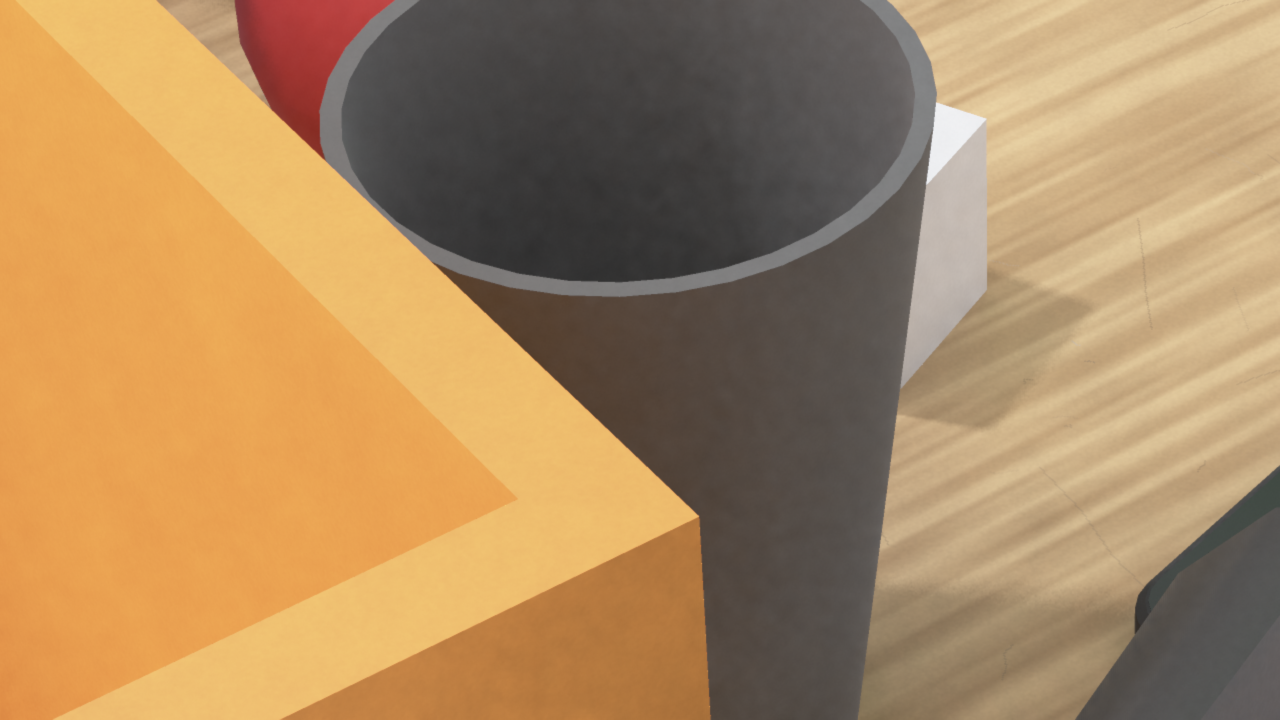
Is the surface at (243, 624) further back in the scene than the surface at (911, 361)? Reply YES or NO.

NO.

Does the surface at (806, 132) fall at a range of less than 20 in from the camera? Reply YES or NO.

NO.

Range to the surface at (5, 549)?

Its depth is about 26.2 in.

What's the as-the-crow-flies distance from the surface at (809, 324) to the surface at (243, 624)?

approx 3.5 in

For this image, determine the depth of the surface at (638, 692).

The depth is 19.4 in.

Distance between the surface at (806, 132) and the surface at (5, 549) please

The distance is about 5.2 in.

